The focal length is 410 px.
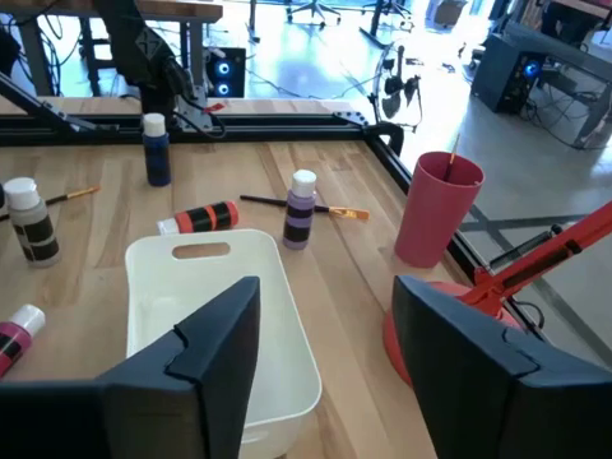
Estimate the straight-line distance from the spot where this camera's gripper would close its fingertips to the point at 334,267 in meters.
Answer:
0.399

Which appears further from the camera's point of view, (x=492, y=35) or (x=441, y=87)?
(x=441, y=87)

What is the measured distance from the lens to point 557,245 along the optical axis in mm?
360

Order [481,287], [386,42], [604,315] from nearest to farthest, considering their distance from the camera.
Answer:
[481,287], [604,315], [386,42]

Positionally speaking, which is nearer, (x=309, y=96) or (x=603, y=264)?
(x=603, y=264)

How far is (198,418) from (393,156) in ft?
2.293

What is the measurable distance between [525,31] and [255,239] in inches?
142.46

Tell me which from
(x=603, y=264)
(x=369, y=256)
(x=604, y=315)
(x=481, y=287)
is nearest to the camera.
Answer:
(x=481, y=287)

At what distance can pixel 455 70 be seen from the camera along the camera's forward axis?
3.923 meters

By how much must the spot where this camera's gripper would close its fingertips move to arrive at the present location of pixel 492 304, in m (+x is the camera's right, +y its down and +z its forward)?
(0.166, 0.052, 0.281)

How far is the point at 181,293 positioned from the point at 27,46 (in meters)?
1.521

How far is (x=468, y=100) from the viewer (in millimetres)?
3547

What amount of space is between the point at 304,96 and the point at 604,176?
6.885 ft

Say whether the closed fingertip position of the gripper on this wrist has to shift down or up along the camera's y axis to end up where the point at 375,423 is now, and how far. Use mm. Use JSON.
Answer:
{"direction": "down", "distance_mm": 151}

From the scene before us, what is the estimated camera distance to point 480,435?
71mm

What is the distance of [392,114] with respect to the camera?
2.512 meters

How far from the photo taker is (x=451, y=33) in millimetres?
4812

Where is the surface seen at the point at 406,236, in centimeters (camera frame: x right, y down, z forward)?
(12.3, 0.8, 51.6)

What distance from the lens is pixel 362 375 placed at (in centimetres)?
39.8

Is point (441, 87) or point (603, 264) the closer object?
point (603, 264)

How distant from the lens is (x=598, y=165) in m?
2.839

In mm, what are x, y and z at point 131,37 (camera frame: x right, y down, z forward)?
(-234, -258, 546)

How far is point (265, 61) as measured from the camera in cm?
358.7

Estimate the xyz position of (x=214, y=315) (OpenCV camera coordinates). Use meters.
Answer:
(-0.018, 0.017, 0.080)

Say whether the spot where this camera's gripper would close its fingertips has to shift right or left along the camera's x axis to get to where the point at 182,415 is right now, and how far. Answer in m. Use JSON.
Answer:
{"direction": "left", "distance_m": 0.024}

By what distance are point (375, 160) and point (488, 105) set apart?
3.127 m

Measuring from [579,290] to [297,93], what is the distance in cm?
222.2
